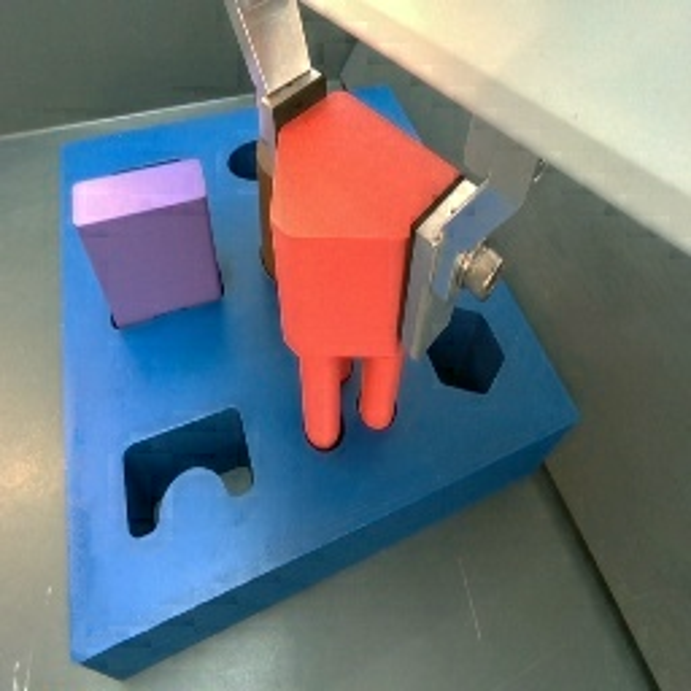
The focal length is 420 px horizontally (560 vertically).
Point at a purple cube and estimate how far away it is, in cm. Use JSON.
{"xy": [144, 233], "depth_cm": 17.9}
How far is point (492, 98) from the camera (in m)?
0.072
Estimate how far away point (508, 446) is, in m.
0.196
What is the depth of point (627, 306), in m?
0.225
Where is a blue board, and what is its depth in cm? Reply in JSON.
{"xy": [166, 554], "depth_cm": 16.3}
